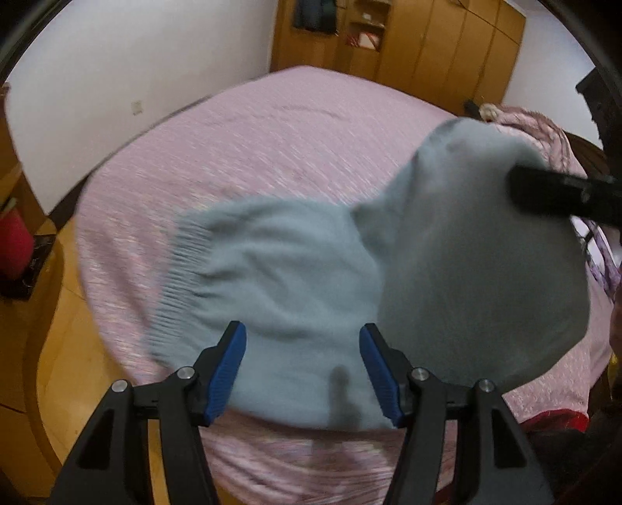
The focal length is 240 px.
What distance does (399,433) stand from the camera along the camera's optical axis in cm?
15.3

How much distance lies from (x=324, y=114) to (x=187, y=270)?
1.546 feet

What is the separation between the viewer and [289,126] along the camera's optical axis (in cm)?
39.7

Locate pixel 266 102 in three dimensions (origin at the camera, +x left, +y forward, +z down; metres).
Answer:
(0.089, 0.486, -0.403)

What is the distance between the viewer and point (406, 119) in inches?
23.51

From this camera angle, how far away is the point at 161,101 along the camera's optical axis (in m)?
1.268

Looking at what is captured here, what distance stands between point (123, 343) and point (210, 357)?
0.586 feet

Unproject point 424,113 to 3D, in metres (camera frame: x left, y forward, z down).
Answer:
(-0.522, 0.786, -0.660)

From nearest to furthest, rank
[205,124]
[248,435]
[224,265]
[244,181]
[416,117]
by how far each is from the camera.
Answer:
[248,435] < [224,265] < [244,181] < [205,124] < [416,117]

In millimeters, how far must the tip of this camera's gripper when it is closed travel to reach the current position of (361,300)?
79

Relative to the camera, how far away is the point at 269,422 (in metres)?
0.150

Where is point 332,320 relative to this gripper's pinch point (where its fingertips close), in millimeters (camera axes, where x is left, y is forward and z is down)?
(-22, 51, 7)

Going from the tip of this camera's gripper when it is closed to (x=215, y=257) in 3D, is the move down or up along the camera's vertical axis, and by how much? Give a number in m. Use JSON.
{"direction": "up", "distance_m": 0.043}

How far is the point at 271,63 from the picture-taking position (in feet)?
8.446

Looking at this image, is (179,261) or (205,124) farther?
(205,124)

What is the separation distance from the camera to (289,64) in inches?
97.40

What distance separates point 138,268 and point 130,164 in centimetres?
20.9

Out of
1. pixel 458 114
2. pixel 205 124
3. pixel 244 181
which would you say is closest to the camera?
pixel 244 181

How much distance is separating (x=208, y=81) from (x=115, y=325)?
97.44 inches

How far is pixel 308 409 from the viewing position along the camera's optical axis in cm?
14.6

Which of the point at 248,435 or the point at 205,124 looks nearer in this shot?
the point at 248,435

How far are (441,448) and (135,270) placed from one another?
0.269 metres

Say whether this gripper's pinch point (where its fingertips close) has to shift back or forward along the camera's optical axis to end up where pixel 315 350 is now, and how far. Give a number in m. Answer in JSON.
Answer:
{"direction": "forward", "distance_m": 0.040}

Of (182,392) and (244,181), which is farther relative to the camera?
(244,181)

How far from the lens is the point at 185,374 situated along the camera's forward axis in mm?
73

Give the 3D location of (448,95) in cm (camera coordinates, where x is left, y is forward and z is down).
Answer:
(-161.7, 179.6, -191.0)

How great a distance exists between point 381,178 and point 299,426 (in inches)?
13.02
